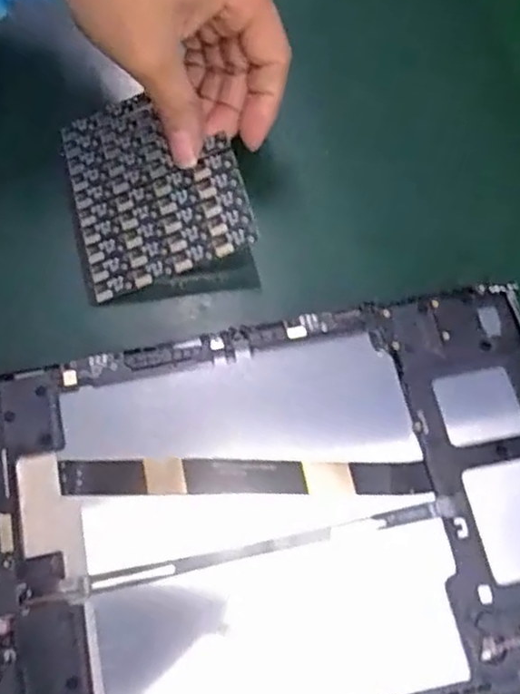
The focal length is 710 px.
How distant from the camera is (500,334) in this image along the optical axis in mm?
303

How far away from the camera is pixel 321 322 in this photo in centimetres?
29.9

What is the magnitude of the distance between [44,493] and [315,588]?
0.379 ft

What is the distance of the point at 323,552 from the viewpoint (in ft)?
0.96

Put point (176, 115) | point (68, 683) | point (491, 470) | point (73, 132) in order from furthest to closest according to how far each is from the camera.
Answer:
1. point (73, 132)
2. point (176, 115)
3. point (491, 470)
4. point (68, 683)

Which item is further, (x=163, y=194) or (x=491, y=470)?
(x=163, y=194)

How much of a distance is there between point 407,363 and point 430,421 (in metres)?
0.03

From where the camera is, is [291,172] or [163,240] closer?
[163,240]

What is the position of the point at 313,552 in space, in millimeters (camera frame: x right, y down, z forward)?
(21, 83, 293)

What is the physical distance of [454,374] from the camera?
29.7 centimetres

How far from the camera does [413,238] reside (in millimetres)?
366

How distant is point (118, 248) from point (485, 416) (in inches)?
6.99

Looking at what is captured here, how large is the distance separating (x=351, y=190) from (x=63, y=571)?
0.22 m

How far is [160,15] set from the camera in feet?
0.90

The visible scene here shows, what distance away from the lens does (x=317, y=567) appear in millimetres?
293

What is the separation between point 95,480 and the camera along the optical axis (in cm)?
27.8

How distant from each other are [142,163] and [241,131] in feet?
0.17

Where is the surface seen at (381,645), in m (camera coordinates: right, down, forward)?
(0.047, 0.117, 0.289)

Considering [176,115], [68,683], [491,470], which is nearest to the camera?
[68,683]

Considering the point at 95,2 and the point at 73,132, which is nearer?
the point at 95,2

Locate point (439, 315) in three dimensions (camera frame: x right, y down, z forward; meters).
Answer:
(0.075, -0.014, 0.302)

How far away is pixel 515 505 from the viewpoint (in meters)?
0.28

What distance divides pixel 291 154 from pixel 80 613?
232 millimetres
